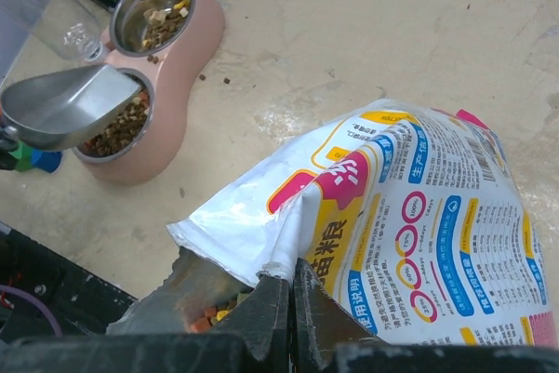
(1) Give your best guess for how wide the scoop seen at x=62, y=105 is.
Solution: 12.1 cm or so.
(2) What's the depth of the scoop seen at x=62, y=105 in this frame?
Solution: 39.3 cm, roughly.
